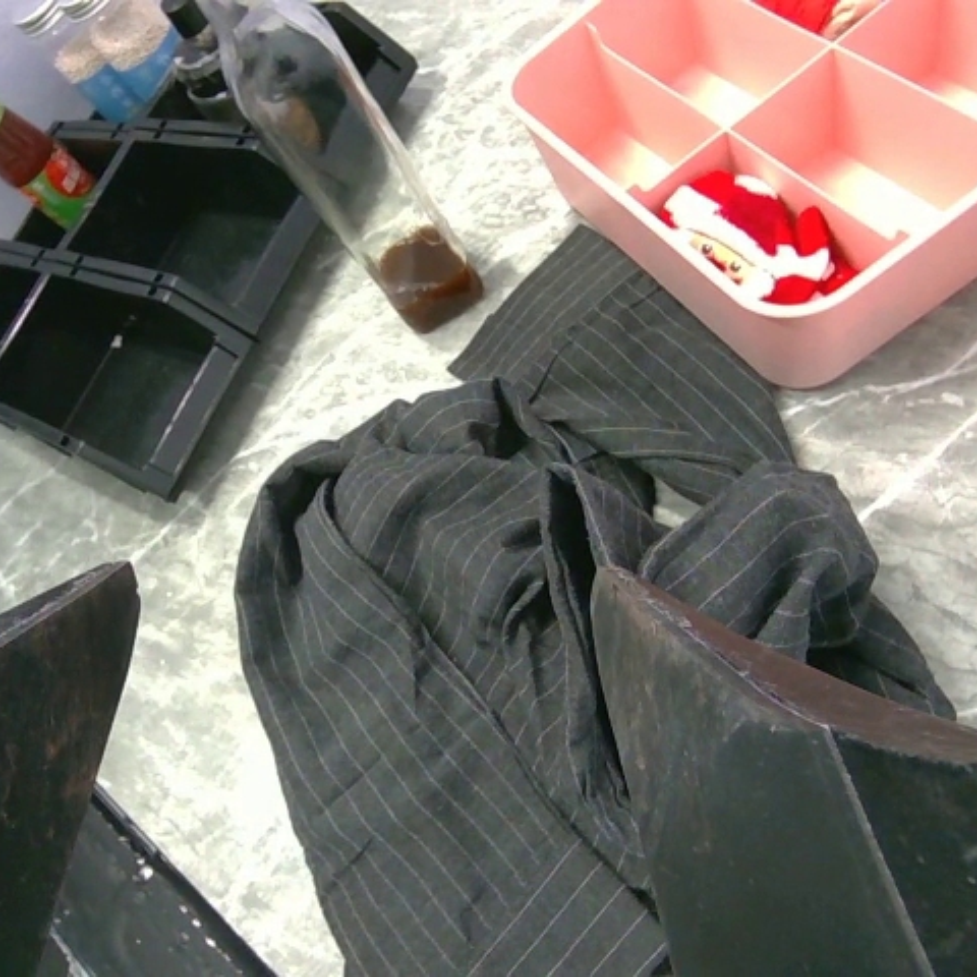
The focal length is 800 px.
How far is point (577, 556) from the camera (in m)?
0.288
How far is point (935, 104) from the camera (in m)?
0.339
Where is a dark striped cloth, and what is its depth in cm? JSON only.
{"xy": [424, 550], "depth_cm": 39.1}
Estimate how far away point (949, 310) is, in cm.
36.6
